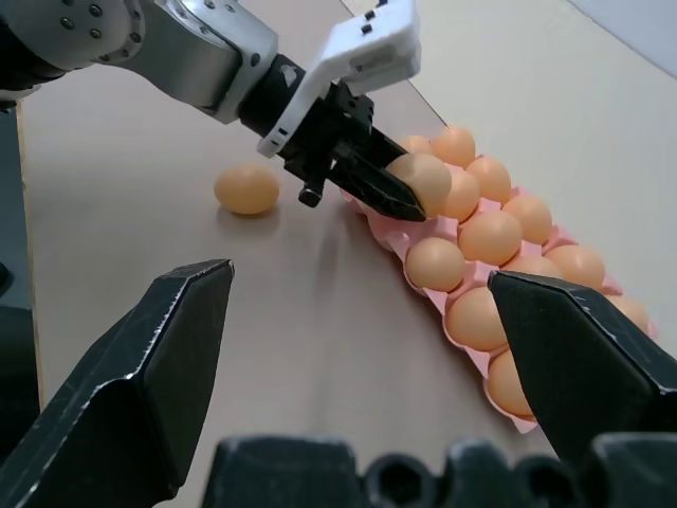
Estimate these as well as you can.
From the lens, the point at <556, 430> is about 7.7 cm away.
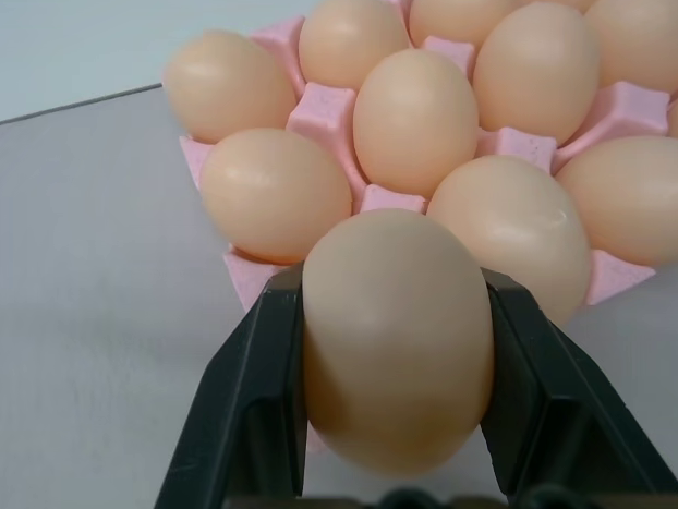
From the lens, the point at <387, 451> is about 7.2 cm away.
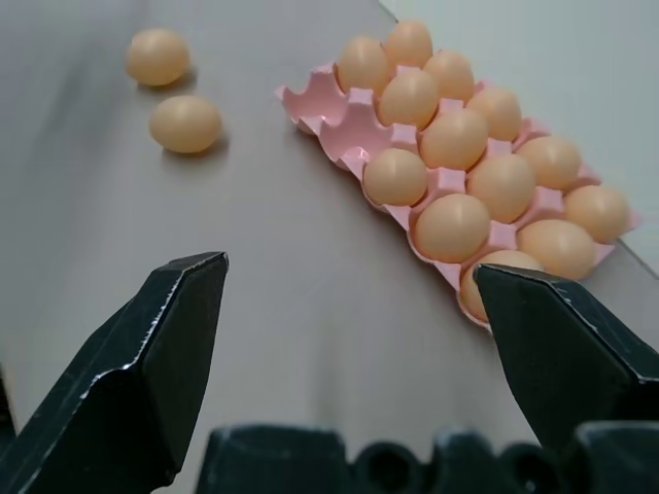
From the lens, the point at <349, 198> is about 29.2 cm away.
